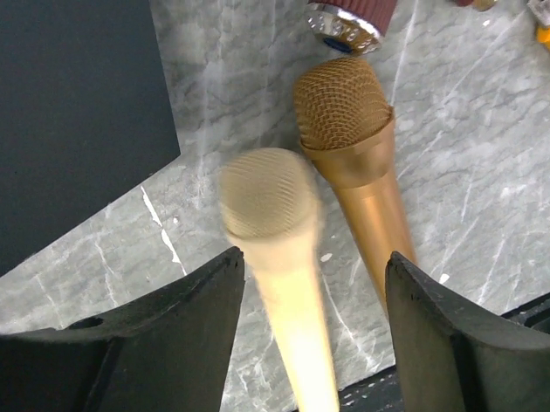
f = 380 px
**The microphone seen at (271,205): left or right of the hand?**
left

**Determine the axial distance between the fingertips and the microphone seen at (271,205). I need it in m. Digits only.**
0.030

